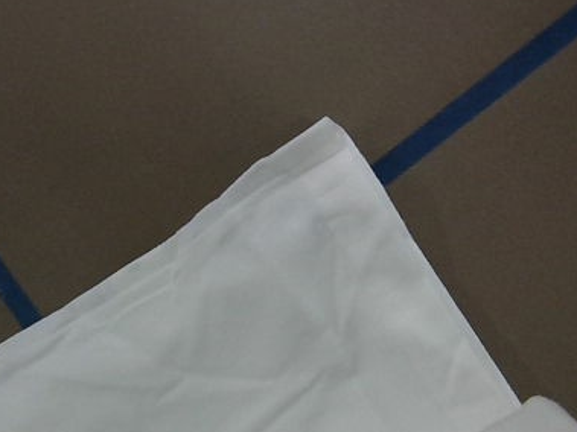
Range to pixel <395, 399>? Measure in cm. Its depth is about 26.0cm.
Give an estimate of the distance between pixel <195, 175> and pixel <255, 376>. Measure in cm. That's roughly 8.3cm.
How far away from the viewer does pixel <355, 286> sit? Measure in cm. Around 26.5cm.
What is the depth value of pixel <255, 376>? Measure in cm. It's about 26.8cm away.
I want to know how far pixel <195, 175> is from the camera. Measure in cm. The camera is 28.1cm from pixel <195, 175>.
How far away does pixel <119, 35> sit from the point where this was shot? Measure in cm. It's 29.1cm away.
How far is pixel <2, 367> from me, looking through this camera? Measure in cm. 28.1cm.
